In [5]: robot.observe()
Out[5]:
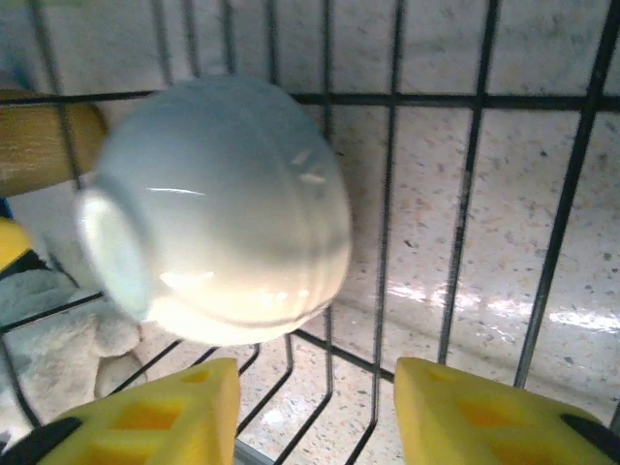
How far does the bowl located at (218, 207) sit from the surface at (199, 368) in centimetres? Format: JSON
{"result_cm": 4.7}
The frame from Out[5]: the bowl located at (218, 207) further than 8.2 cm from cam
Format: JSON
{"result": true}
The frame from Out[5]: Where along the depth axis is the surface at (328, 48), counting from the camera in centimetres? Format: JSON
{"result_cm": 15.3}
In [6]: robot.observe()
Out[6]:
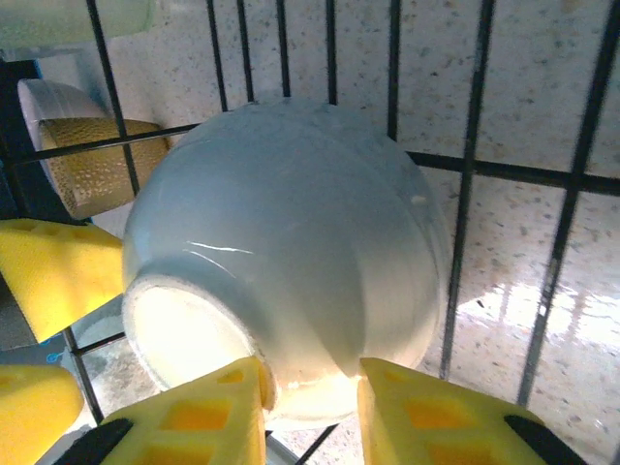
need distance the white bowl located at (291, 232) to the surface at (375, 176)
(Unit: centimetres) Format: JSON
{"result_cm": 3.0}
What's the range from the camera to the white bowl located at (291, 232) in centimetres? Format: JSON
{"result_cm": 9.3}
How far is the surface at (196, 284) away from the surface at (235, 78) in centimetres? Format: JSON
{"result_cm": 15.6}
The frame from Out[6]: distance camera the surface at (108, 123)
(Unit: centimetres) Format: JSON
{"result_cm": 27.9}
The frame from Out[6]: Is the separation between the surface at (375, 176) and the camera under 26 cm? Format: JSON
{"result": true}
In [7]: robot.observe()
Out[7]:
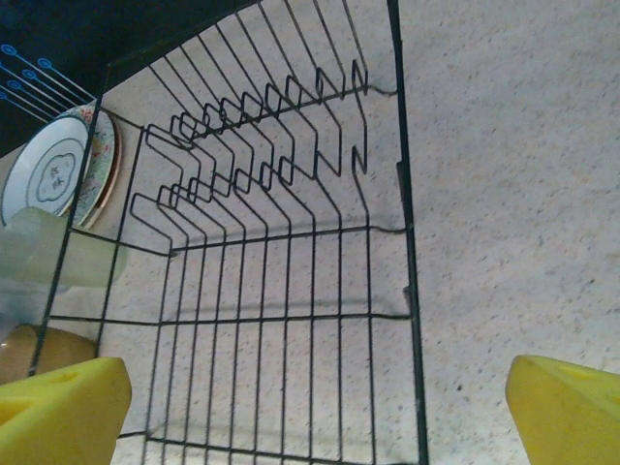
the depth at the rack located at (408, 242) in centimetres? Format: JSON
{"result_cm": 21.5}
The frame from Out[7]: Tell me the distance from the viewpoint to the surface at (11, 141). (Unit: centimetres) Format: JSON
{"result_cm": 69.9}
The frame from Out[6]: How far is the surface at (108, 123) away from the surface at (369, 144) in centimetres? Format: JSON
{"result_cm": 24.4}
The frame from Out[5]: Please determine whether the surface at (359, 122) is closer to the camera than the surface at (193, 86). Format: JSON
{"result": false}
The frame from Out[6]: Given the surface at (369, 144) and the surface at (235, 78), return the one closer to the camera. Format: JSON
{"result": "surface at (369, 144)"}
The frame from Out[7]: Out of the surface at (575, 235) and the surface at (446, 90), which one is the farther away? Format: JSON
{"result": "surface at (446, 90)"}
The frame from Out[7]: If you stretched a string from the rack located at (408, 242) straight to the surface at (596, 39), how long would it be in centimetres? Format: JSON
{"result_cm": 27.2}
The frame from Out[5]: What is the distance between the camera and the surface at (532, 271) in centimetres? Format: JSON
{"result_cm": 13.0}
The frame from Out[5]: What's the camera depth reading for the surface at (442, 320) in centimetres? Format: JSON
{"result_cm": 15.8}
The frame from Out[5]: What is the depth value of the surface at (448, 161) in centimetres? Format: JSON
{"result_cm": 13.7}
